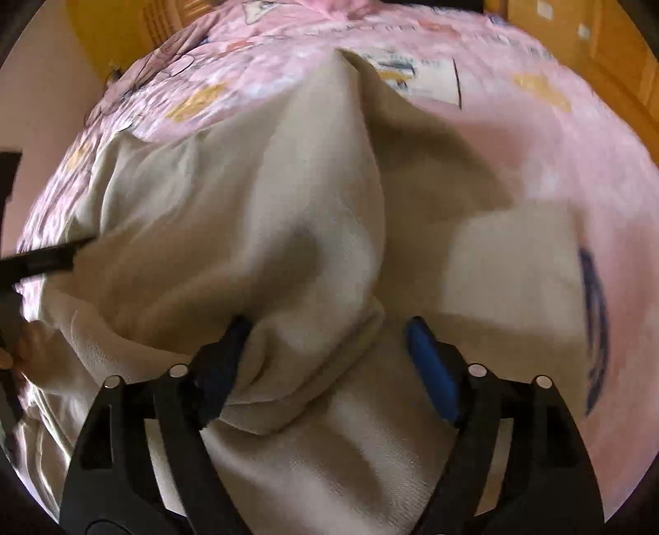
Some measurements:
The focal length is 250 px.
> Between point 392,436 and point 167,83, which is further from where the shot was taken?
Point 167,83 is the more distant one.
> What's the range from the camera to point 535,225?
That's 12.7 centimetres.
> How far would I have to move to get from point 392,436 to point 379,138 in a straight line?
About 17.1 centimetres apart.
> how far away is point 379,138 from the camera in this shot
About 15.4 centimetres.
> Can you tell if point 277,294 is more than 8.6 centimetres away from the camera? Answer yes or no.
Yes.
